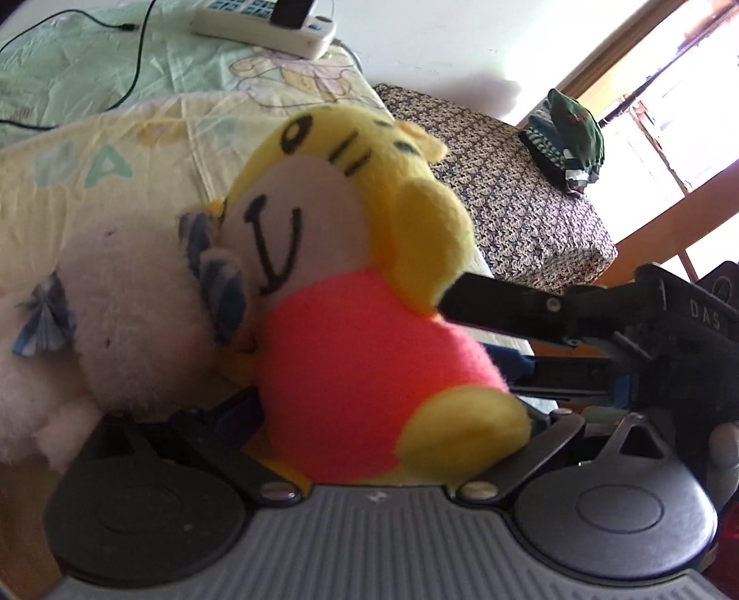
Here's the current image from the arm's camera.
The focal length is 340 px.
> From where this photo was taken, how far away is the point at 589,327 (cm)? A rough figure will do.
9 centimeters
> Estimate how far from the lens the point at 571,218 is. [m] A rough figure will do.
0.78 meters
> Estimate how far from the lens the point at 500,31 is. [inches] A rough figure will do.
23 inches
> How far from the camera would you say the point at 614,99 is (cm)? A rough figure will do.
92 centimeters
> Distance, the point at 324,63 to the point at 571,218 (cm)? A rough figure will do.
73 centimeters
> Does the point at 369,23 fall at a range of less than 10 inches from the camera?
No
